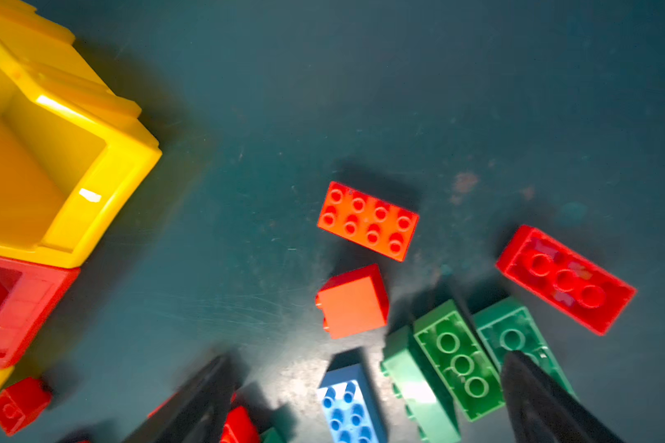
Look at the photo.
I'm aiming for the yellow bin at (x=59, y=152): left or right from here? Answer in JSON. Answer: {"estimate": "left"}
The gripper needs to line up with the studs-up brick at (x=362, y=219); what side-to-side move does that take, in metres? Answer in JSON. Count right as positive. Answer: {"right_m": 0.006}
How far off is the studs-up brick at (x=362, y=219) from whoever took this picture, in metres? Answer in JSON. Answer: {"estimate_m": 0.186}
